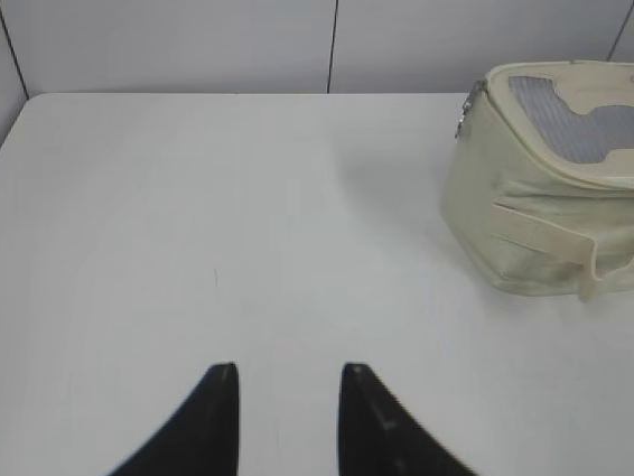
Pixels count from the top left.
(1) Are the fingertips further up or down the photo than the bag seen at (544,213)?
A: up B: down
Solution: B
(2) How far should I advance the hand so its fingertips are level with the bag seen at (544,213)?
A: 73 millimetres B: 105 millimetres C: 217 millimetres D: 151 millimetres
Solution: C
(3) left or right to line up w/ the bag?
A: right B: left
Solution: A
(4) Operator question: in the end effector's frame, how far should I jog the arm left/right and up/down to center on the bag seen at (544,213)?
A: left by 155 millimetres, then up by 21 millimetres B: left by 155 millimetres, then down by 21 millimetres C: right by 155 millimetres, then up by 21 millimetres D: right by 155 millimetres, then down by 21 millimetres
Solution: D
